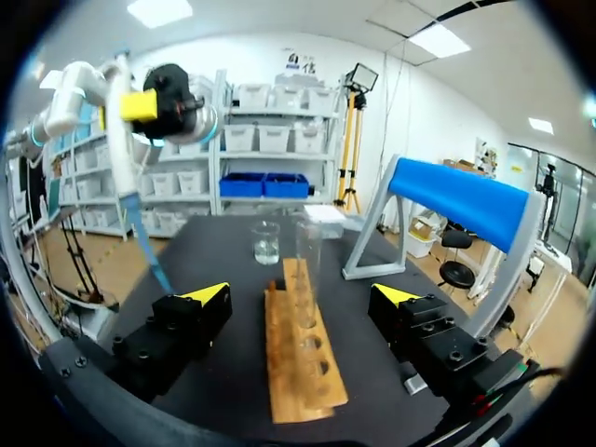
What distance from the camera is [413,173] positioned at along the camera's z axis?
11.37 inches

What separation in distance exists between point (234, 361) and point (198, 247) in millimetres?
362

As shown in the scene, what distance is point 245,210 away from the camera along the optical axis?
6.982 ft

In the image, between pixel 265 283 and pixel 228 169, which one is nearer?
pixel 265 283

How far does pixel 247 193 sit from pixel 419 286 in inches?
64.54

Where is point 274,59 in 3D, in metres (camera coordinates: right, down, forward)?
(-0.336, -1.922, 1.791)

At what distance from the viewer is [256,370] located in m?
0.200

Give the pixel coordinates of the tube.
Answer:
(308, 265)

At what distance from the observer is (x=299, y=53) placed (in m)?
1.803

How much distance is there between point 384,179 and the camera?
0.352m

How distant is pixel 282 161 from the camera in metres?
2.276

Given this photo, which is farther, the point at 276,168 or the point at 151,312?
the point at 276,168

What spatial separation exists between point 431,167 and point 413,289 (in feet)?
0.890

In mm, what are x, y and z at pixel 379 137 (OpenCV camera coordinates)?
(1033, -1071, 2321)

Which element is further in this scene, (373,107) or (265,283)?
(373,107)

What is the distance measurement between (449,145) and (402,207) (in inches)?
133.03

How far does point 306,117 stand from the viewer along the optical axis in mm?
1982

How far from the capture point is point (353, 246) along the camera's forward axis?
55.6 cm
